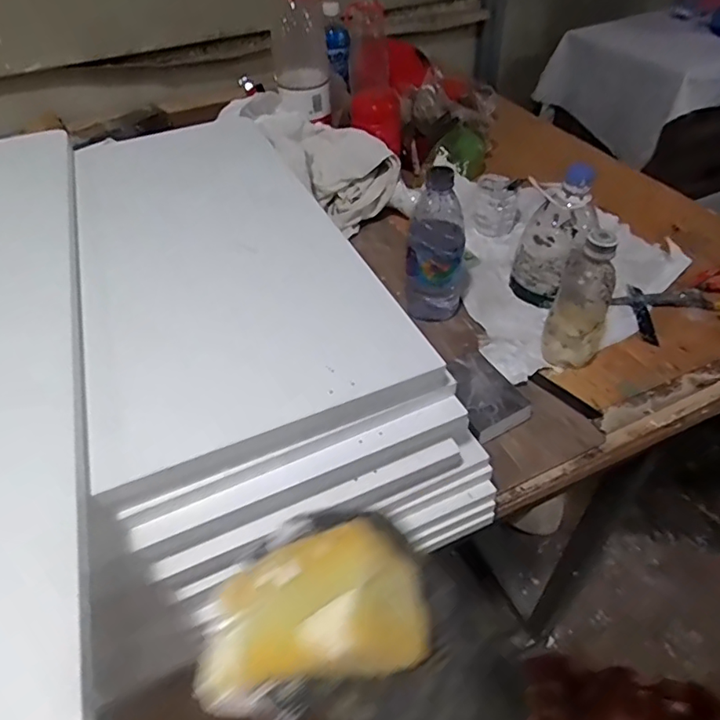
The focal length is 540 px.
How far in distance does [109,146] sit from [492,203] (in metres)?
0.531

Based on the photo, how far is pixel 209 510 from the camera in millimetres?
389

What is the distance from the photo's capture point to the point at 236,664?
21.8cm

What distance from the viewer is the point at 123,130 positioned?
1074 millimetres

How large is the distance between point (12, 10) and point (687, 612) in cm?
185.9

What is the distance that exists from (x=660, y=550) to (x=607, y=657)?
291 mm

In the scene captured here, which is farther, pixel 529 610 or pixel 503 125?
pixel 529 610

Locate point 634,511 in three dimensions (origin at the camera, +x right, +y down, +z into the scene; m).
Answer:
(0.676, 0.374, 1.323)

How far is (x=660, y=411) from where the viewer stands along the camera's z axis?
577 mm

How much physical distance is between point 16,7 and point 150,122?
1.004 ft

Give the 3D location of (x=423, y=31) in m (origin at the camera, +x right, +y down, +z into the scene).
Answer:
(0.181, -0.929, 1.517)

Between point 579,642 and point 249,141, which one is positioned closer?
point 249,141

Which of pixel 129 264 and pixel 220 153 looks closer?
pixel 129 264

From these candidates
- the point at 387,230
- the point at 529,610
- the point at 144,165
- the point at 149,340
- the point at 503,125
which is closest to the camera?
the point at 149,340

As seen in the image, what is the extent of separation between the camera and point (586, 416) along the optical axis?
0.579 m

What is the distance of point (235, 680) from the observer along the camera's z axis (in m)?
0.217

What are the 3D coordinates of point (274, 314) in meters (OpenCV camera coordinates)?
(-0.077, -0.042, 0.487)

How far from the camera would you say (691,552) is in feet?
4.102

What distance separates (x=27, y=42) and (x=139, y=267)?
890 millimetres

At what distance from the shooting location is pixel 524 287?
704 mm

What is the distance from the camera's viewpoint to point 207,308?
1.638ft

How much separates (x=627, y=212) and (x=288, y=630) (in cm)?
92.6

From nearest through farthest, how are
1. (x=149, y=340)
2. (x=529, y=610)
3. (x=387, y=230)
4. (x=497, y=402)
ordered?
1. (x=149, y=340)
2. (x=497, y=402)
3. (x=387, y=230)
4. (x=529, y=610)
